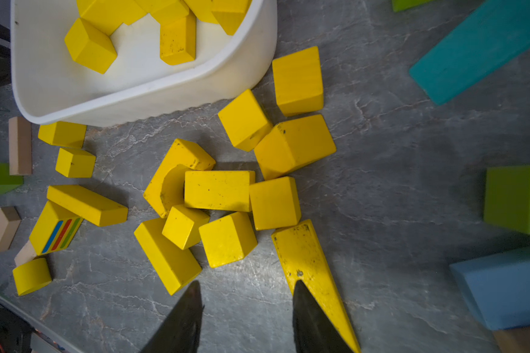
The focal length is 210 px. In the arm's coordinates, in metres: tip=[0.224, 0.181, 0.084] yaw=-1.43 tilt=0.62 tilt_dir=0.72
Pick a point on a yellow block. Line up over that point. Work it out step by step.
Yellow block: pixel (299, 250)
Going straight down, the gripper lands at: (275, 256)
Error right in the picture: about 0.018 m
Error up in the picture: about 0.006 m
Picture right, in the arm's axes = (cos(yaw), sin(yaw)) = (cos(-1.43), sin(-1.43)) = (0.140, -0.990)
Picture up, in the arm's axes = (-sin(yaw), cos(yaw)) = (0.990, 0.140)
Move = error right * picture right + error up * picture up = 0.018 * (0.140, -0.990) + 0.006 * (0.990, 0.140) = (0.008, -0.017) m
New position = tip + move = (0.224, 0.181) + (0.008, -0.017) = (0.232, 0.164) m
Distance to move = sqrt(0.008^2 + (-0.017)^2) = 0.019 m
Lined up to begin with (within 0.02 m)? 0.019 < 0.02, so yes
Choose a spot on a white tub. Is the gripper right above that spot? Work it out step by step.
White tub: pixel (143, 88)
Going straight down, the gripper lands at: (275, 256)
Error right in the picture: about -0.071 m
Error up in the picture: about 0.104 m
Picture right, in the arm's axes = (cos(yaw), sin(yaw)) = (cos(-1.43), sin(-1.43)) = (0.140, -0.990)
Picture up, in the arm's axes = (-sin(yaw), cos(yaw)) = (0.990, 0.140)
Move = error right * picture right + error up * picture up = -0.071 * (0.140, -0.990) + 0.104 * (0.990, 0.140) = (0.093, 0.085) m
New position = tip + move = (0.224, 0.181) + (0.093, 0.085) = (0.317, 0.266) m
Distance to move = sqrt(0.093^2 + 0.085^2) = 0.126 m
Lined up (within 0.02 m)? 0.126 >= 0.02, so no
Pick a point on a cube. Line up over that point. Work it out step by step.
Cube: pixel (297, 67)
Going straight down, the gripper lands at: (275, 256)
Error right in the picture: about 0.019 m
Error up in the picture: about 0.119 m
Picture right, in the arm's axes = (cos(yaw), sin(yaw)) = (cos(-1.43), sin(-1.43)) = (0.140, -0.990)
Picture up, in the arm's axes = (-sin(yaw), cos(yaw)) = (0.990, 0.140)
Move = error right * picture right + error up * picture up = 0.019 * (0.140, -0.990) + 0.119 * (0.990, 0.140) = (0.120, -0.002) m
New position = tip + move = (0.224, 0.181) + (0.120, -0.002) = (0.344, 0.179) m
Distance to move = sqrt(0.120^2 + (-0.002)^2) = 0.120 m
Lined up to begin with (within 0.02 m)? 0.120 >= 0.02, so no
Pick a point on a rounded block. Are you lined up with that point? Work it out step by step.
Rounded block: pixel (31, 274)
Going straight down, the gripper lands at: (275, 256)
Error right in the picture: about -0.304 m
Error up in the picture: about -0.055 m
Picture right, in the arm's axes = (cos(yaw), sin(yaw)) = (cos(-1.43), sin(-1.43)) = (0.140, -0.990)
Picture up, in the arm's axes = (-sin(yaw), cos(yaw)) = (0.990, 0.140)
Move = error right * picture right + error up * picture up = -0.304 * (0.140, -0.990) + (-0.055) * (0.990, 0.140) = (-0.097, 0.293) m
New position = tip + move = (0.224, 0.181) + (-0.097, 0.293) = (0.127, 0.474) m
Distance to move = sqrt((-0.097)^2 + 0.293^2) = 0.309 m
Lined up (within 0.02 m)? 0.309 >= 0.02, so no
